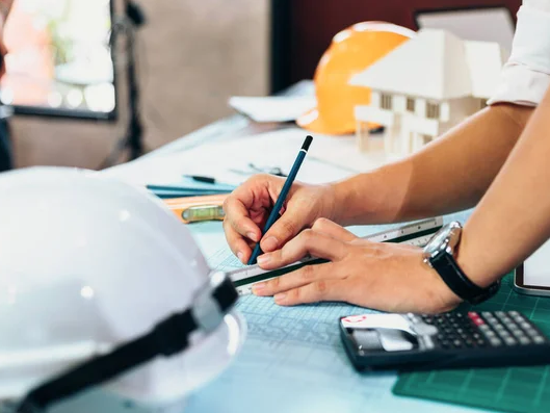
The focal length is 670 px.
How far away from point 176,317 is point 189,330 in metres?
0.01

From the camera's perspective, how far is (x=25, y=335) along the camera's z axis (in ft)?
1.46

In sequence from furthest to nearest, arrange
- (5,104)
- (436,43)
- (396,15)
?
(5,104)
(396,15)
(436,43)

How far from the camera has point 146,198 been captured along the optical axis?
0.54m

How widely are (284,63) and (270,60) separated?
76 mm

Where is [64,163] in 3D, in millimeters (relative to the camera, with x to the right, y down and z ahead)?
(-1105, -224, 3528)

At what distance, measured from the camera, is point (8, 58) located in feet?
11.4

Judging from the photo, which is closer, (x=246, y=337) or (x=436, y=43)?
(x=246, y=337)

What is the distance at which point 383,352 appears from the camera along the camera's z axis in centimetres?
62

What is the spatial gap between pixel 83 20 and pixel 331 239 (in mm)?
2898

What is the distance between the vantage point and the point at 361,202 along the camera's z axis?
972mm

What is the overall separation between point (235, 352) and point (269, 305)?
24 centimetres

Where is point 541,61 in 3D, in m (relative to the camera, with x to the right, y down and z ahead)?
(0.37, -0.20, 0.91)

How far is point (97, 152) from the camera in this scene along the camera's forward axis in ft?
11.4

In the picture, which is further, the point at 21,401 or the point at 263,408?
the point at 263,408

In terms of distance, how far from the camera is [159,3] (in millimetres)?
3105

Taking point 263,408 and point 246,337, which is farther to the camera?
point 246,337

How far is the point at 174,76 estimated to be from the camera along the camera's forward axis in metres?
3.18

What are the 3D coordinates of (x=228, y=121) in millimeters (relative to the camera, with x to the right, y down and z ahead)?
(-130, -237, 1852)

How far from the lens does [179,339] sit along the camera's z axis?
18.4 inches

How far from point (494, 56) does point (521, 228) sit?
74 cm

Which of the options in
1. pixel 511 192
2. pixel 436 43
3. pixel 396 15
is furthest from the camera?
pixel 396 15

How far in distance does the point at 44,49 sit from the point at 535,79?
3026 mm
